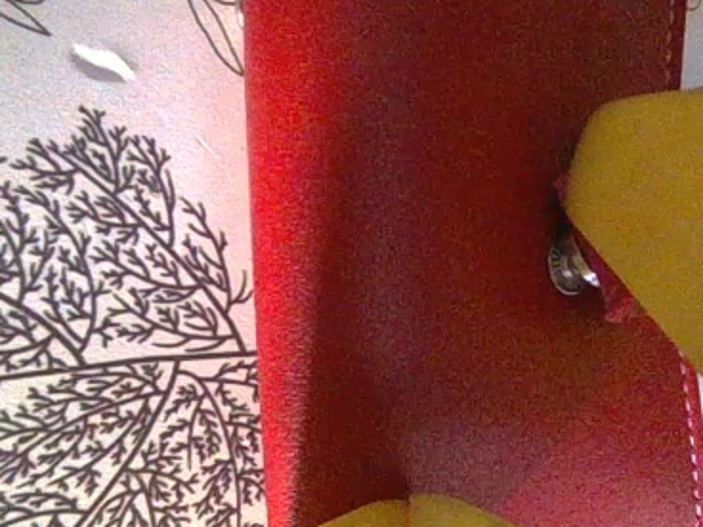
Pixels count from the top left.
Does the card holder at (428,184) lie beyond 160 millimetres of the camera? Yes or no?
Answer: no
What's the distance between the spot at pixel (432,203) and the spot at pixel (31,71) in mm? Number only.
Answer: 48
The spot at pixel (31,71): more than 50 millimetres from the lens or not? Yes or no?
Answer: yes
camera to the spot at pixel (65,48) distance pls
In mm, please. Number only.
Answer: 86
